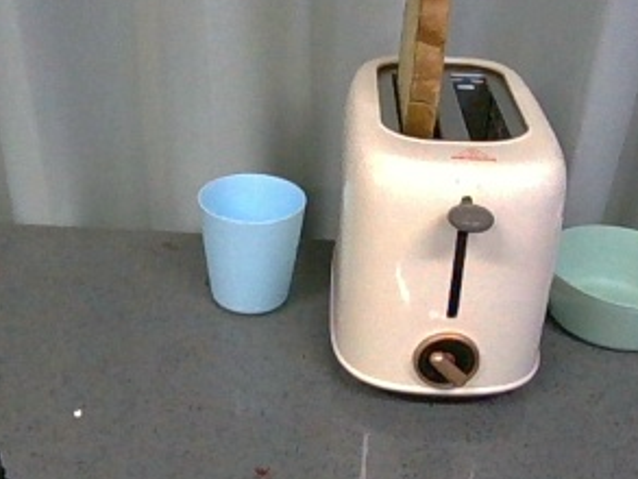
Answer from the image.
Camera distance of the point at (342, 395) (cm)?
56.2
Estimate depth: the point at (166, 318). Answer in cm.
63.0
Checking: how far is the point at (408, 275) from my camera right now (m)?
0.507
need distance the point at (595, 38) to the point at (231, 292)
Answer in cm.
32.7
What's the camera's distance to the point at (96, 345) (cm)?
59.7
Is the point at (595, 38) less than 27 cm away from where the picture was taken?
No.
